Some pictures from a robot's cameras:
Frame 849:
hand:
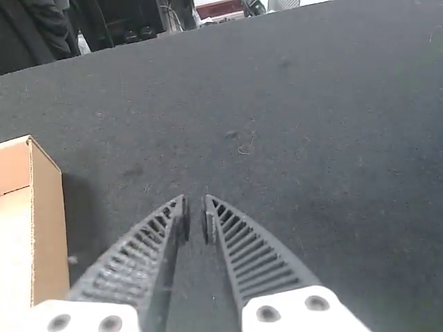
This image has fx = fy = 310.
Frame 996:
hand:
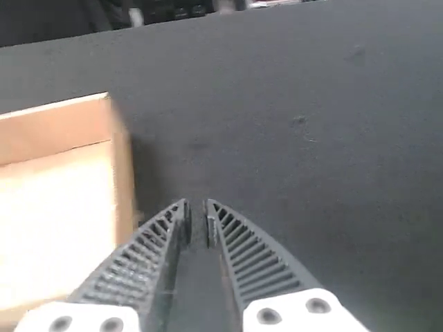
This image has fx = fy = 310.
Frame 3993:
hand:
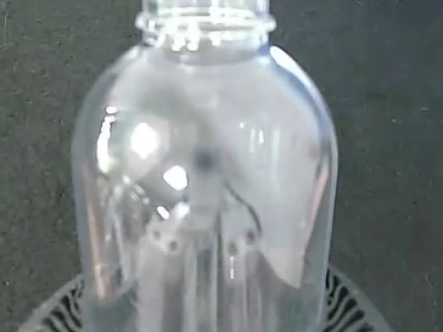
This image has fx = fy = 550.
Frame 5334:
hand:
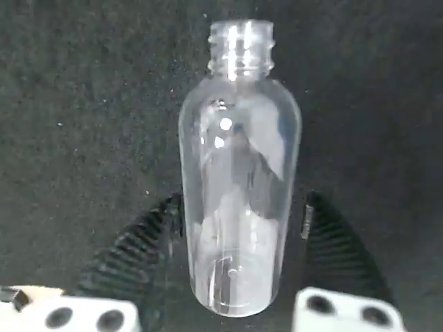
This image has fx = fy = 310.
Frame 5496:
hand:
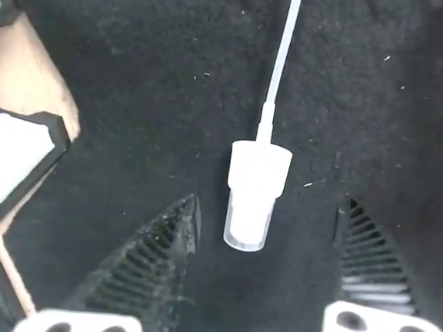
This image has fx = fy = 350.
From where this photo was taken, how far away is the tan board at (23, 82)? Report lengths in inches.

5.3

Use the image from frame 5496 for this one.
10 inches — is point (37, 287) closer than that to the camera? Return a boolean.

true

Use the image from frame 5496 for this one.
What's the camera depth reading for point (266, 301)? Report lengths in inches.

6.6

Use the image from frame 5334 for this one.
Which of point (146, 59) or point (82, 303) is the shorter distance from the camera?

point (82, 303)

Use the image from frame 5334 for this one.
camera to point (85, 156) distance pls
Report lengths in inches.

5.5

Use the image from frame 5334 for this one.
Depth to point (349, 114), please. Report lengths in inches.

4.8

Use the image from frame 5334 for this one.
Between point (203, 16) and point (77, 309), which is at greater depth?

point (203, 16)

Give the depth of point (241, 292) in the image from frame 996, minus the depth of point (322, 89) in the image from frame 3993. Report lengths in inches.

-6.1

